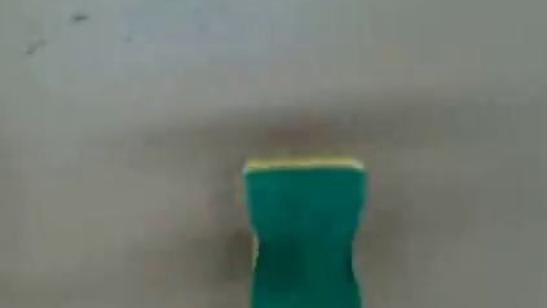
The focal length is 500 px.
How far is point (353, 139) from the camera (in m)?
0.303
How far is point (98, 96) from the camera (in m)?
0.299
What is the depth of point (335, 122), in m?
0.300
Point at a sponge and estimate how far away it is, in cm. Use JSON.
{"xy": [304, 201], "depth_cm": 29.6}
